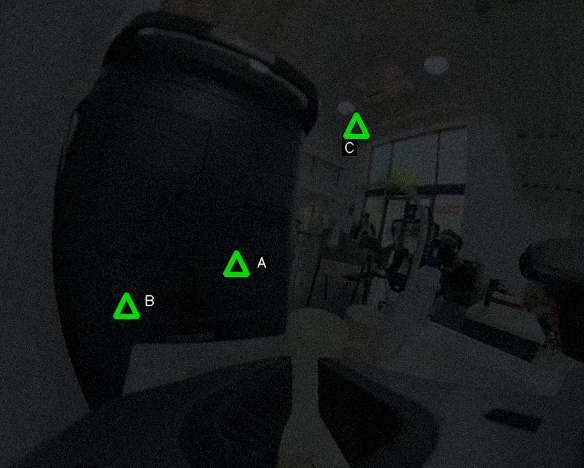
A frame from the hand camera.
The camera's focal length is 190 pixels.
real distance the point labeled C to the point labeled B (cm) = 689
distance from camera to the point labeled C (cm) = 567
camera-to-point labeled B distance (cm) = 26
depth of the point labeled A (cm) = 38
